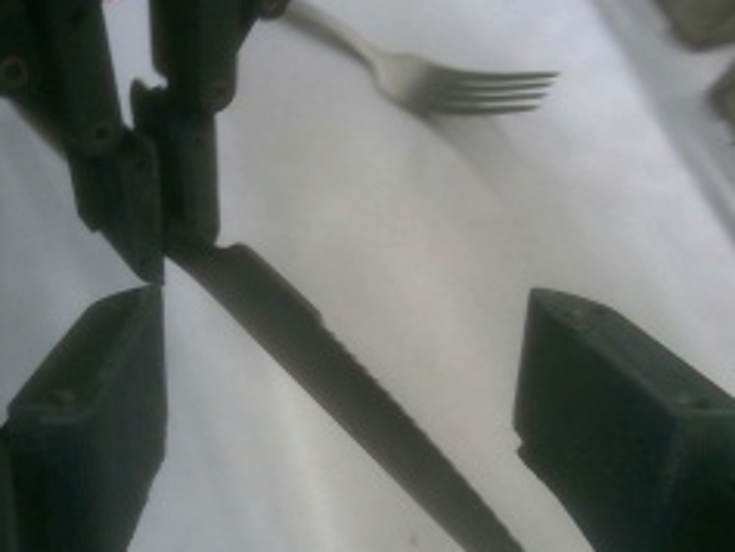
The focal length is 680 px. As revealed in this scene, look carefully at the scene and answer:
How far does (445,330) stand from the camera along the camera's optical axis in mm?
212

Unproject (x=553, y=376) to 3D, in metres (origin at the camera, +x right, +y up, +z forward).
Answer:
(0.025, -0.014, 0.095)

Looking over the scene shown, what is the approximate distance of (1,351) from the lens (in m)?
0.19

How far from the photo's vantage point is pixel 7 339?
0.19m

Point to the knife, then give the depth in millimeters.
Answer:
(355, 395), 198 millimeters

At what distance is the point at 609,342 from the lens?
87 mm

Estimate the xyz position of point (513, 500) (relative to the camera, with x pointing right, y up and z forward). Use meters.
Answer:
(0.040, -0.063, 0.193)

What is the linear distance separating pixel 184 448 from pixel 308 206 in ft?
0.29

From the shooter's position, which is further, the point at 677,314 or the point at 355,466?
the point at 677,314

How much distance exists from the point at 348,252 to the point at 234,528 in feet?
0.30

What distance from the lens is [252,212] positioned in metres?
0.22

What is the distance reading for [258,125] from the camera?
0.23 m

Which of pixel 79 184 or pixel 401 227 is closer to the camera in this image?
pixel 79 184

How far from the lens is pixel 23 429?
0.06 metres

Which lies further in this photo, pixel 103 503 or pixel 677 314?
pixel 677 314

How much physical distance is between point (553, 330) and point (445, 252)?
13.0 cm

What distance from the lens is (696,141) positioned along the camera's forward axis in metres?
0.26

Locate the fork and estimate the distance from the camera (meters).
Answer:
[432,75], 0.253 meters

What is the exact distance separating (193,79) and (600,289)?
0.15m
